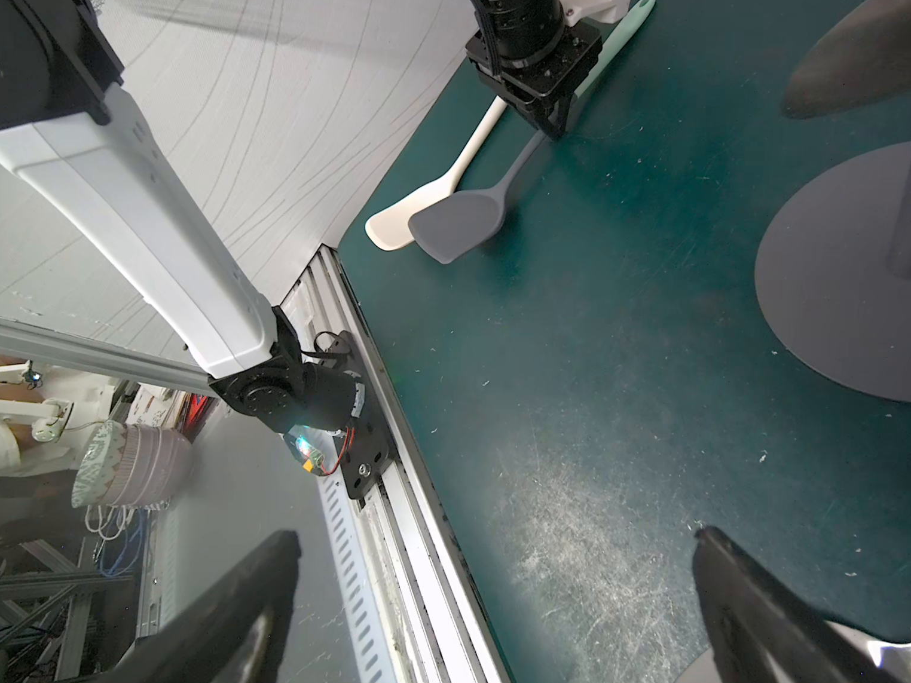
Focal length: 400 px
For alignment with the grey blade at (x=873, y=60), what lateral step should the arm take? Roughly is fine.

Right: 6 inches

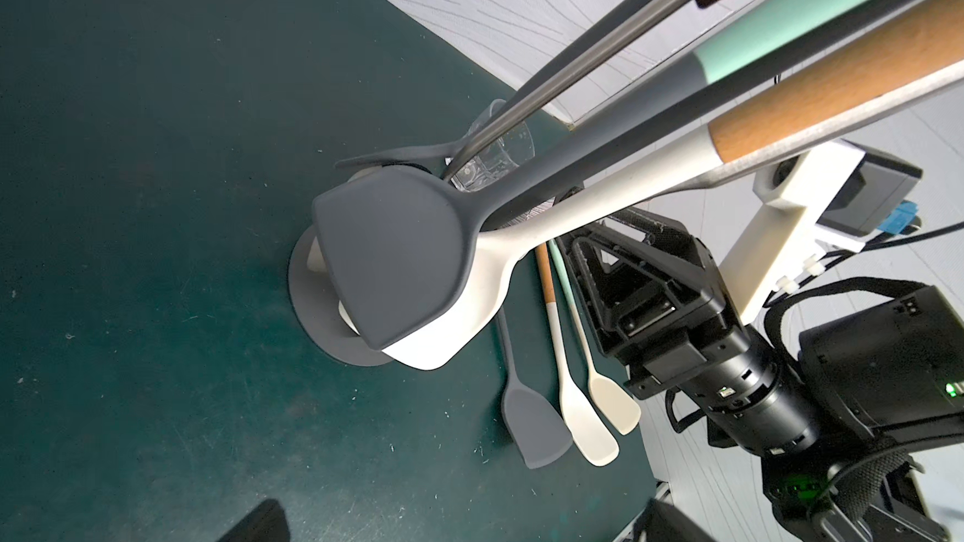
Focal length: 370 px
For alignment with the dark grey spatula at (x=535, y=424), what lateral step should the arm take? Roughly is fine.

Right: 3 inches

